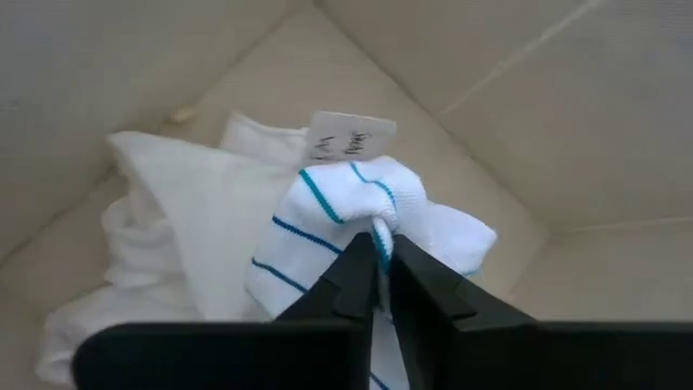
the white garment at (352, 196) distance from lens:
4 inches
